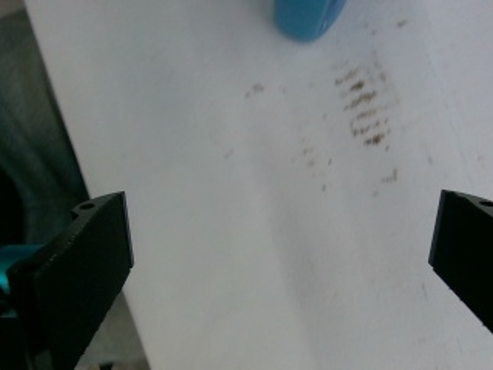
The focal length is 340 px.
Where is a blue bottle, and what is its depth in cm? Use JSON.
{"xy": [305, 17], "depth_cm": 23.1}
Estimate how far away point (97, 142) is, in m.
0.279
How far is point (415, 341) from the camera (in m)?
0.269
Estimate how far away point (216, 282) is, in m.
0.276
